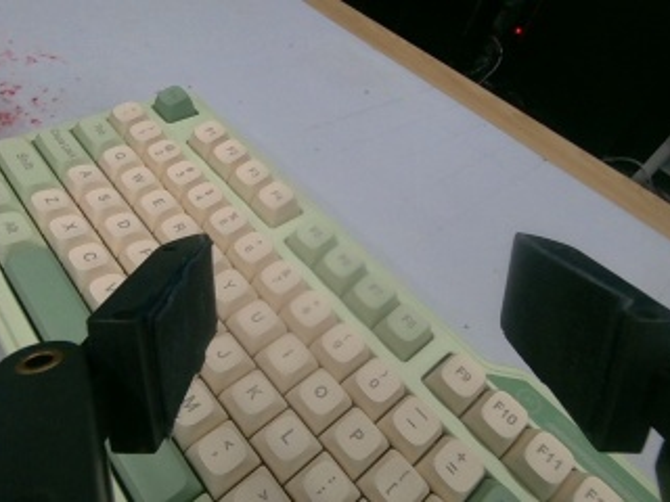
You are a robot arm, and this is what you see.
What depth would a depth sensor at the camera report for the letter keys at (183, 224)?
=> roughly 7.8 inches
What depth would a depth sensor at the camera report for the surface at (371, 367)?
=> roughly 6.6 inches
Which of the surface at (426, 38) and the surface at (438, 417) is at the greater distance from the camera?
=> the surface at (426, 38)
